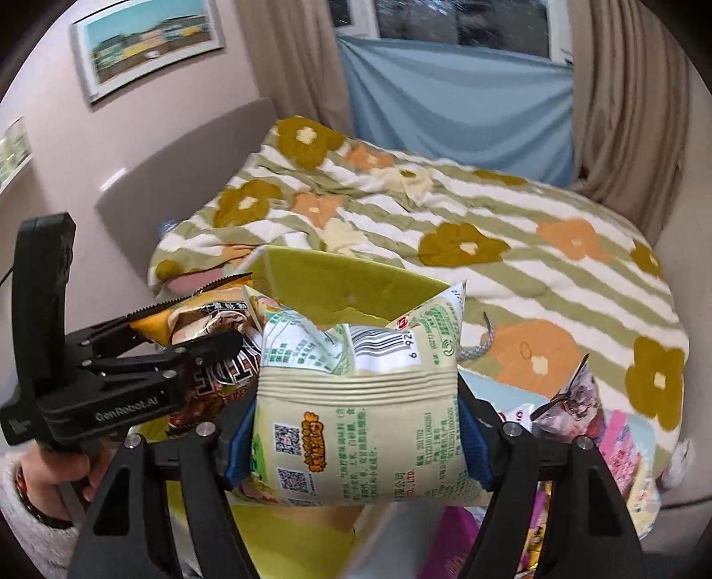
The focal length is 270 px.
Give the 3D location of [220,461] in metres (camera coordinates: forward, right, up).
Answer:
(0.064, -0.040, -0.047)

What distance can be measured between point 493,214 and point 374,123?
3.032 ft

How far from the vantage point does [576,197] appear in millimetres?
788

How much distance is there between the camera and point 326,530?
0.693 feet

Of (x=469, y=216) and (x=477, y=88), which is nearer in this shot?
(x=469, y=216)

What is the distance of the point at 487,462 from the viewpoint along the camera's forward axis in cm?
6.4

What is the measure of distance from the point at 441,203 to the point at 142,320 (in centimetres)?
90.2

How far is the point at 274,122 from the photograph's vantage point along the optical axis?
122.5cm

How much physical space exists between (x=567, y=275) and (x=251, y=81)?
1.727m

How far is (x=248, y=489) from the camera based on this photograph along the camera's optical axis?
79mm

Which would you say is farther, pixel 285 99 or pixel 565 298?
pixel 285 99

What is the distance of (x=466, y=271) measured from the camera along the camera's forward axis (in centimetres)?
61.6

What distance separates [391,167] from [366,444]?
3.467ft

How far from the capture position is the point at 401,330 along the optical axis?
0.105 metres

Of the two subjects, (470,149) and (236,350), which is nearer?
(236,350)

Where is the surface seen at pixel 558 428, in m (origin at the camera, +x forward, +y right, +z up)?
(0.191, 0.196, -0.120)

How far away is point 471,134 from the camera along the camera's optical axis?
3.609 feet
